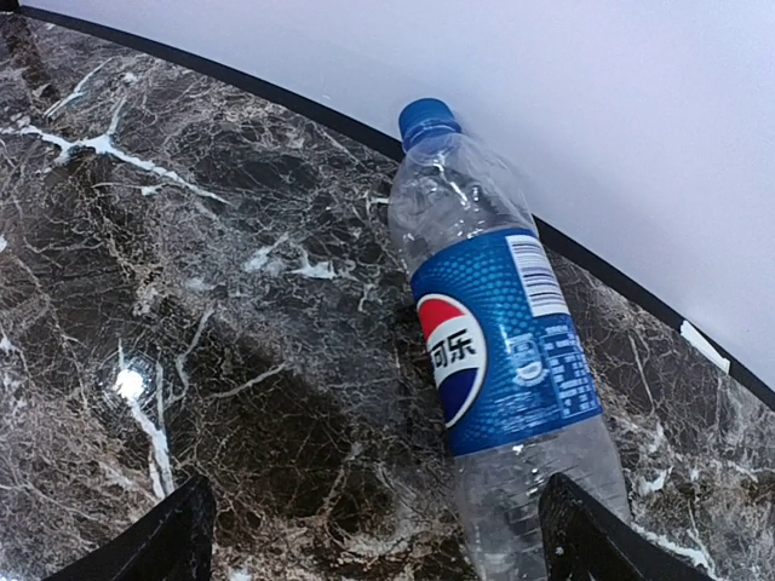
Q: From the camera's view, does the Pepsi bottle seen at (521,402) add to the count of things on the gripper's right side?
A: yes
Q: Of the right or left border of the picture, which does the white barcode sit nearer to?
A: right
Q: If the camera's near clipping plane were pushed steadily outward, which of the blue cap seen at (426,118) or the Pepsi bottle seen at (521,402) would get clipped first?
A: the Pepsi bottle
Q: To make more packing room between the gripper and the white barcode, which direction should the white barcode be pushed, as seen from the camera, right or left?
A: right
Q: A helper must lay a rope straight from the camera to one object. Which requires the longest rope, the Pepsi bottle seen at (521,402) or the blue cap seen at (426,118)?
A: the blue cap
